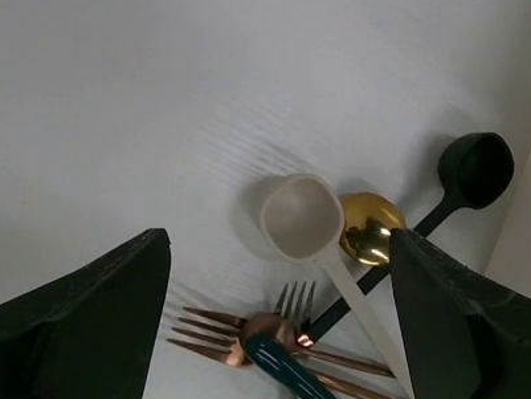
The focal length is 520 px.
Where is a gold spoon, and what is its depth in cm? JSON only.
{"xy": [374, 215], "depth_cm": 30.9}
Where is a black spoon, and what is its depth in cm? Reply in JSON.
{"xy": [476, 165], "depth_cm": 33.0}
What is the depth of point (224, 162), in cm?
29.1
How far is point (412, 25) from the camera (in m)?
0.337
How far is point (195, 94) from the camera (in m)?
0.286
